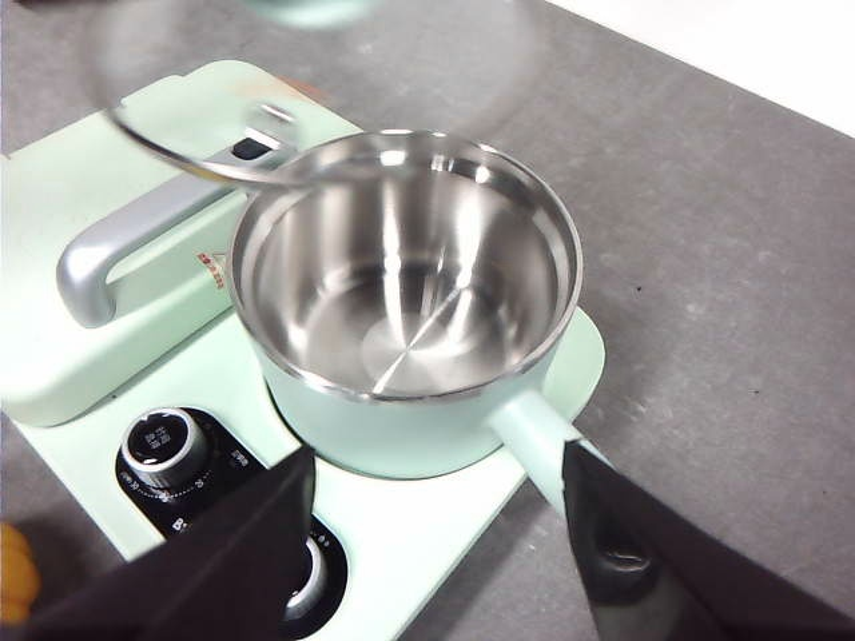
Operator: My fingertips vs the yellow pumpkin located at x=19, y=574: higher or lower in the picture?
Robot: higher
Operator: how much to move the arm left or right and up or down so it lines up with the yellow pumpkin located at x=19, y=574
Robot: left 199 mm, down 144 mm
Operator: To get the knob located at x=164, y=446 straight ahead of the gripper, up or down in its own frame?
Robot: down
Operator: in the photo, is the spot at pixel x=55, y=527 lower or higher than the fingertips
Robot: lower
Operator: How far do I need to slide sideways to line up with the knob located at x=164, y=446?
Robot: left 126 mm
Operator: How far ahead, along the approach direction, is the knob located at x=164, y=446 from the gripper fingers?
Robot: 134 mm
